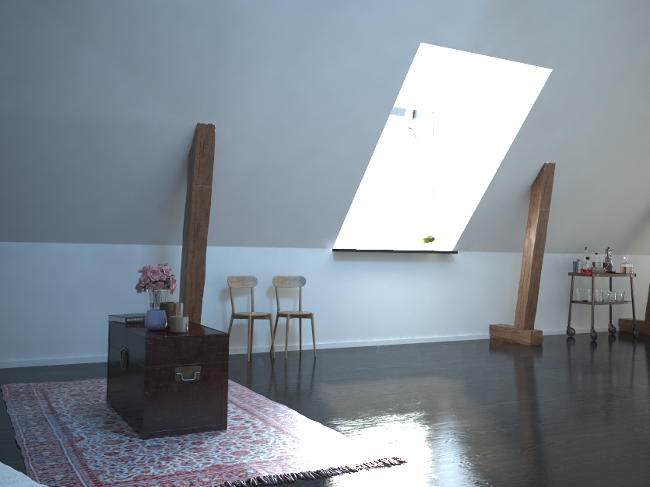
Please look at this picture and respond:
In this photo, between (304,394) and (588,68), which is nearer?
(304,394)

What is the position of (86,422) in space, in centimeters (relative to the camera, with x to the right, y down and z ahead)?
(-125, 94, 369)

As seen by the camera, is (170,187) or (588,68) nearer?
(170,187)

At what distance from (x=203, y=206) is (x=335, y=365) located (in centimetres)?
166

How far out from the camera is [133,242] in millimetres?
5742

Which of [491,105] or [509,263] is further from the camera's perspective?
[509,263]

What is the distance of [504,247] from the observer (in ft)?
24.8

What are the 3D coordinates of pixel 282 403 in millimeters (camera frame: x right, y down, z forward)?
(-252, 964, 4192)

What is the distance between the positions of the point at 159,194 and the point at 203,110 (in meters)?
0.81

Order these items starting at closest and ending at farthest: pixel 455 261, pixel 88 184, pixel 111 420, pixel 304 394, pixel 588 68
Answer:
pixel 111 420 < pixel 304 394 < pixel 88 184 < pixel 588 68 < pixel 455 261

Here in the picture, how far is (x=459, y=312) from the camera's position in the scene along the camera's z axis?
7336mm

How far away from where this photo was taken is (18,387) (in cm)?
451

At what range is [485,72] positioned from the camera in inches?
246

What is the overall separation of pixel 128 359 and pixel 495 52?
3883 mm

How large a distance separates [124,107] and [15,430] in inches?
92.9

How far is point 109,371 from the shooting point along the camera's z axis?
413 centimetres

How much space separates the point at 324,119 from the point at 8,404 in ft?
10.0

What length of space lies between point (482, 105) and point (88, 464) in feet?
17.2

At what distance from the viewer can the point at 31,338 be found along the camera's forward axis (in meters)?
5.40

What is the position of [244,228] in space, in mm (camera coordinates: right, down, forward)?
(-699, -133, 6060)

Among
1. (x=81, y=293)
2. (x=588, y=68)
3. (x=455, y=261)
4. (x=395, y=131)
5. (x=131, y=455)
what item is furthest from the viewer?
(x=395, y=131)

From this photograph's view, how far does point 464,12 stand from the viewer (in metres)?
5.35

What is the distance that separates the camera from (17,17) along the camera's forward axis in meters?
4.28
